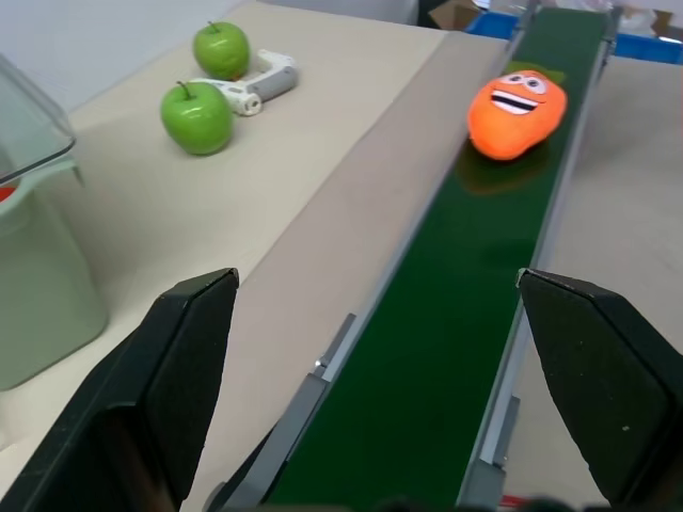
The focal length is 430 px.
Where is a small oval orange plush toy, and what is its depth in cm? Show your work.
Location: (518, 109)
Opposite edges: (478, 149), (548, 79)
Size in pixels = √((548 - 478)² + (149 - 79)²) = 99 px
Actual size ≈ 7.8 cm
Distance = focal length · actual size / size in pixels = 430 · 7.8 / 99 = 33.9 cm
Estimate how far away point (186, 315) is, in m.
0.07
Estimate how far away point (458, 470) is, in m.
0.20
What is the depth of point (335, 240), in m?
0.40
